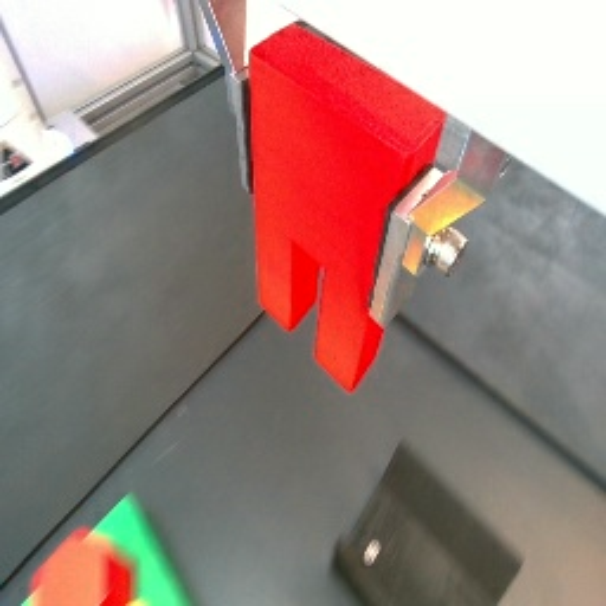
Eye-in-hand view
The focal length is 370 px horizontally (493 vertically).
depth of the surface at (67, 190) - 359 mm.
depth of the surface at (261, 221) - 165 mm.
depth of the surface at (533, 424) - 391 mm.
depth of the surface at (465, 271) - 425 mm.
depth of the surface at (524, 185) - 399 mm.
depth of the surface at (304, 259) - 174 mm.
